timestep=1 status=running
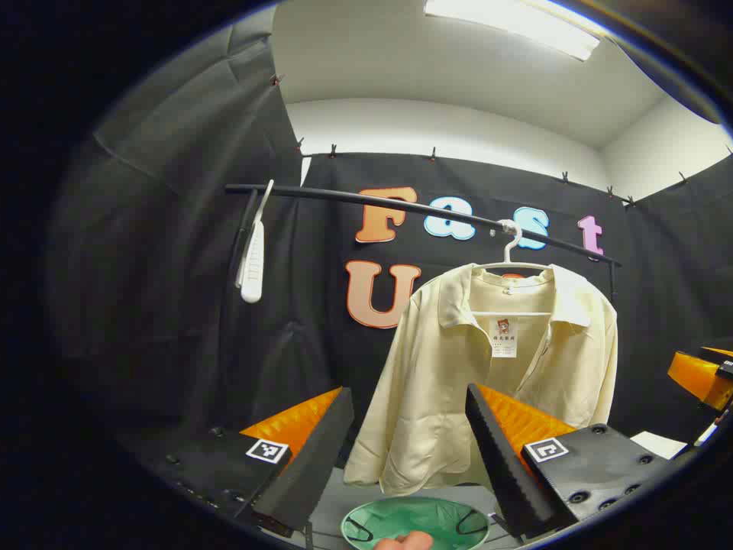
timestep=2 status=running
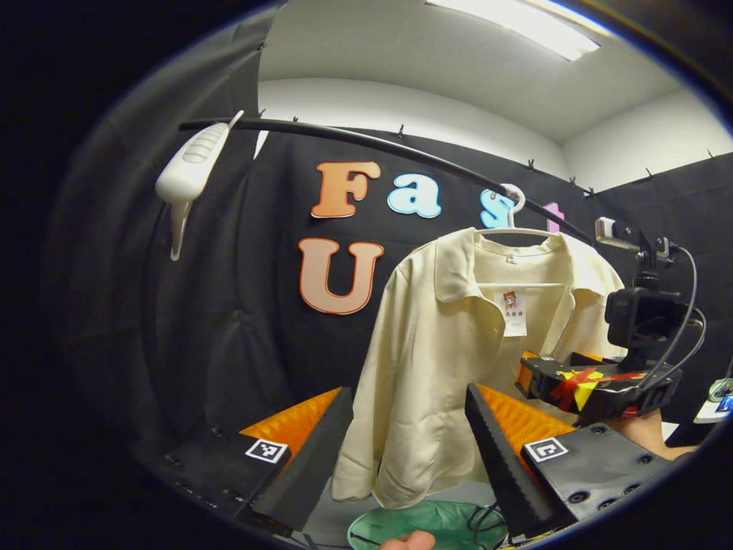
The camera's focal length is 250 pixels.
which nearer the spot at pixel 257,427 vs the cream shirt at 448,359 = the spot at pixel 257,427
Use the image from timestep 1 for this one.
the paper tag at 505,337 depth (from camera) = 37.0 cm
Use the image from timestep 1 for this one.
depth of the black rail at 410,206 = 39.9 cm
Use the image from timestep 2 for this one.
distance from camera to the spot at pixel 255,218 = 92.2 cm
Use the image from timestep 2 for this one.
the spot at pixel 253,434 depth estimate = 8.4 cm
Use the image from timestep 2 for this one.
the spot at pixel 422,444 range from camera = 28.0 cm
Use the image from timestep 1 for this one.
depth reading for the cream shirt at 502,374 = 36.2 cm
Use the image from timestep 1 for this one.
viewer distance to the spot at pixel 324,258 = 113.3 cm
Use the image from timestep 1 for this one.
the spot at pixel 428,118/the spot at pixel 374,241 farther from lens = the spot at pixel 428,118
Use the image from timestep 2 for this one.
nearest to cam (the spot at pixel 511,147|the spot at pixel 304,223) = the spot at pixel 304,223
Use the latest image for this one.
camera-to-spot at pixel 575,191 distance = 102.9 cm
